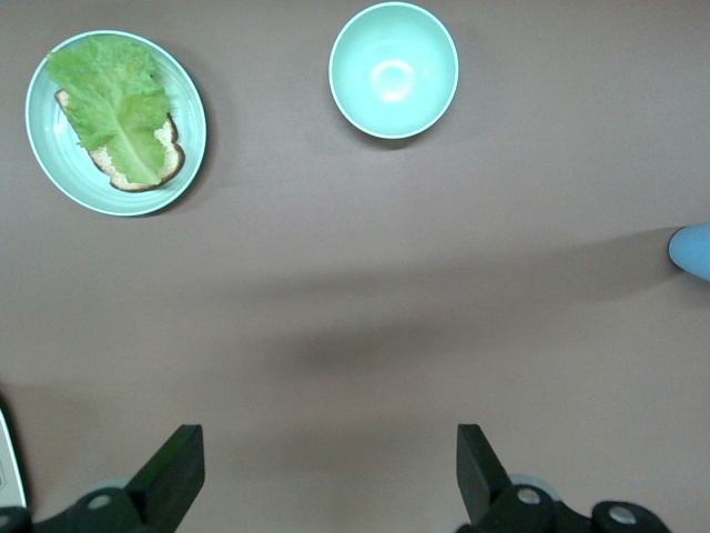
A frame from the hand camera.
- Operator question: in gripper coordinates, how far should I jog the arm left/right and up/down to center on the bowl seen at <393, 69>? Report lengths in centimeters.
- 4.9 centimeters to the right / 26.1 centimeters up
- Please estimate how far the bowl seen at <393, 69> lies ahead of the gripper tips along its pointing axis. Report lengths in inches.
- 13.5 inches
